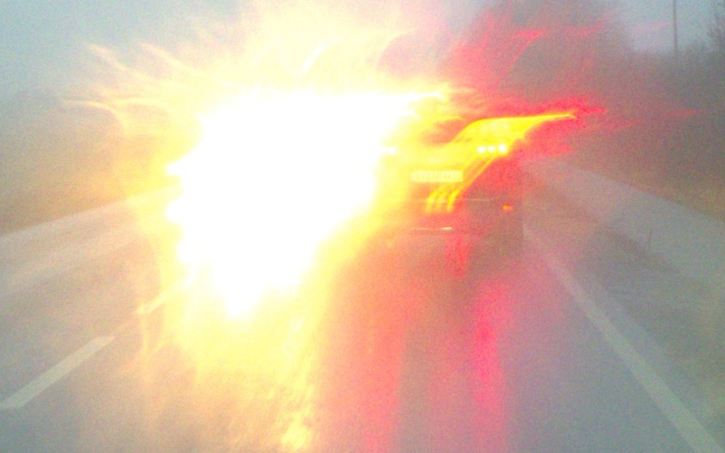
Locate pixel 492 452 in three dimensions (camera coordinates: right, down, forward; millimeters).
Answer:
(1261, 2171, 24319)

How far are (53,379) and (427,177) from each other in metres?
10.7

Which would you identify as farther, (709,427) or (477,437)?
(477,437)

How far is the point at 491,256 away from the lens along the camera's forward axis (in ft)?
79.8

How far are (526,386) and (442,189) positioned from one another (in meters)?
2.07

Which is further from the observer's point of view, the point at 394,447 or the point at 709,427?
the point at 394,447

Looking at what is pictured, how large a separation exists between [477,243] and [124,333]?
26.6ft

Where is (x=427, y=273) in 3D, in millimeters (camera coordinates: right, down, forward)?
(626, 450, 24441)

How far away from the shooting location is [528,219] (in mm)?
24305

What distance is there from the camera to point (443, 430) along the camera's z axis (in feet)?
79.8

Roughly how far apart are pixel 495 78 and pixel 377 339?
275 centimetres

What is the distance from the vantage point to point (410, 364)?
24.3 metres

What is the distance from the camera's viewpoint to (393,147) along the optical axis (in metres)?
24.3

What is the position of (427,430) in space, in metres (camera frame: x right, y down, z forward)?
(0.62, 1.95, 24.30)

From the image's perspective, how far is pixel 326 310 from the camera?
24.5 meters

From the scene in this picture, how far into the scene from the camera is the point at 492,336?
24.4 m

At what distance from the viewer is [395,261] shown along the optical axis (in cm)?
2439

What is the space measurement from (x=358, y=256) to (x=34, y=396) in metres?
11.1

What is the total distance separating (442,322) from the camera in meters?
24.4

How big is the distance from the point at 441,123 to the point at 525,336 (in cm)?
221
